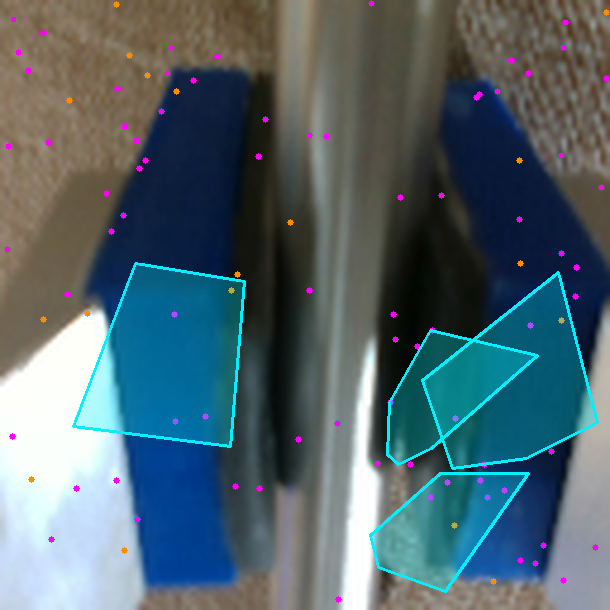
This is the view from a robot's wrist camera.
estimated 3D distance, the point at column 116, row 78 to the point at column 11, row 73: 8.6 centimetres.
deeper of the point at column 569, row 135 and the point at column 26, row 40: The point at column 26, row 40.
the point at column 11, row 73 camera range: 39.3 centimetres.
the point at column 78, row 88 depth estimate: 37.7 centimetres.
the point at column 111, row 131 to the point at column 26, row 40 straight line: 7.3 centimetres.
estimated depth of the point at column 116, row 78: 36.2 centimetres.
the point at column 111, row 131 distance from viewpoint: 37.6 centimetres.
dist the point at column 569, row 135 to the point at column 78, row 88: 28.9 centimetres.
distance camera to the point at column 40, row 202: 42.3 centimetres.
